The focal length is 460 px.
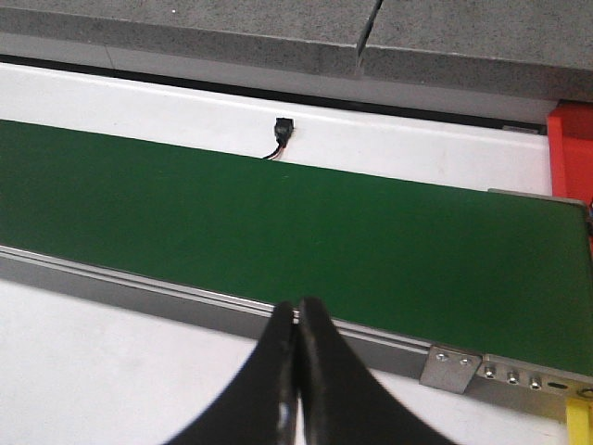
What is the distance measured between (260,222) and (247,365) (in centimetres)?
30.7

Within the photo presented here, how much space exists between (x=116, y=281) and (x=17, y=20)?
476 millimetres

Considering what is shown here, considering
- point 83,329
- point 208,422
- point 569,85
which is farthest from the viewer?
point 569,85

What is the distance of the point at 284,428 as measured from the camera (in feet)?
0.211

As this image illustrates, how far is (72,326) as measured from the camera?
417 millimetres

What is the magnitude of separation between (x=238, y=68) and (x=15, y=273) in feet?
1.139

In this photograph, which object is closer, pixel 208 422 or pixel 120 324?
pixel 208 422

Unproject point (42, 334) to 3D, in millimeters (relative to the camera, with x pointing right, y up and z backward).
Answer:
(-226, -110, -414)

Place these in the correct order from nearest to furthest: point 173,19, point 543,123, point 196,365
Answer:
point 196,365, point 543,123, point 173,19

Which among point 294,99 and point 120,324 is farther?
point 294,99

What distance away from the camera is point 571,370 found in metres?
0.296

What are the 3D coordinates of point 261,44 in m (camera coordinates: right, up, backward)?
(-0.038, 0.197, -0.539)

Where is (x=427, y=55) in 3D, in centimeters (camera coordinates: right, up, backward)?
(14.3, 16.7, -49.0)

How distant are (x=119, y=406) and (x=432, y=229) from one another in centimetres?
29.0

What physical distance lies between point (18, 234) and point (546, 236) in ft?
1.447

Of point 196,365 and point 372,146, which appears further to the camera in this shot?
point 372,146

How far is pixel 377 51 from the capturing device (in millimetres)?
503

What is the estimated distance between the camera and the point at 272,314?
0.351 ft

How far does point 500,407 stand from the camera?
0.349 m

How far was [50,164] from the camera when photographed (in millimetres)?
458

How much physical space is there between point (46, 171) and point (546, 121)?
0.540m

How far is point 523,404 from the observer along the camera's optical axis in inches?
13.72

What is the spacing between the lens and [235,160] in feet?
1.443
